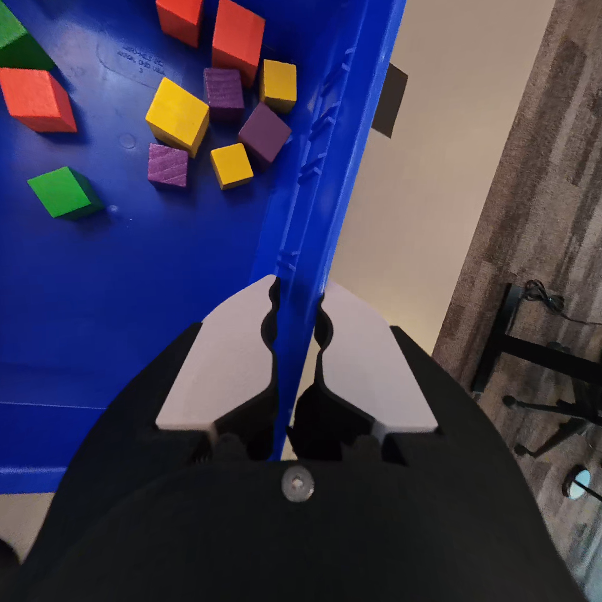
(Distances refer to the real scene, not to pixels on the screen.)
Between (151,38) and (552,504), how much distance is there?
2945 millimetres

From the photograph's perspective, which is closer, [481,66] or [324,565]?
[324,565]

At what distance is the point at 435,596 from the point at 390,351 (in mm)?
54

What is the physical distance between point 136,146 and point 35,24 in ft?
0.221

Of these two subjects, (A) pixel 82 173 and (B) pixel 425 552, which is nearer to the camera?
(B) pixel 425 552

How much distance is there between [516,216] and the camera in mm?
1256

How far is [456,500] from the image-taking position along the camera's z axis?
0.049 m

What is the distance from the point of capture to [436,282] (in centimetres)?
25.6

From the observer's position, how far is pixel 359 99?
0.109m

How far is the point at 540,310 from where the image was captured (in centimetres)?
144.6

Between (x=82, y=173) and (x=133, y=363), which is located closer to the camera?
(x=82, y=173)

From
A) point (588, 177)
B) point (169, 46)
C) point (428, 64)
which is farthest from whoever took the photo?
point (588, 177)

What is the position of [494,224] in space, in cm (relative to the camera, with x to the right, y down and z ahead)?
(88.2, -35.1, 122.4)

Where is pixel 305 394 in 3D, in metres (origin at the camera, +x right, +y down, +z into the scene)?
(0.004, 0.079, 0.228)

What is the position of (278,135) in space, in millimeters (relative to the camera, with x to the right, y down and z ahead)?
(-14, -103, 164)

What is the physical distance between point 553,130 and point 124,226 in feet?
5.920

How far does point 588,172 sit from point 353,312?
2.006 meters

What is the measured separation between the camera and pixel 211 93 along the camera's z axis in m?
0.150

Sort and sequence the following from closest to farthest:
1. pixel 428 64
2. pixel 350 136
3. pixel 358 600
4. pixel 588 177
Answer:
pixel 358 600, pixel 350 136, pixel 428 64, pixel 588 177

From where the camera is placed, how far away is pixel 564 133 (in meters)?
1.248

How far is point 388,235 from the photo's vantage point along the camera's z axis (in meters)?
0.231

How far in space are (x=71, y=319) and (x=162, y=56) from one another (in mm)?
165

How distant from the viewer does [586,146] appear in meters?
1.310
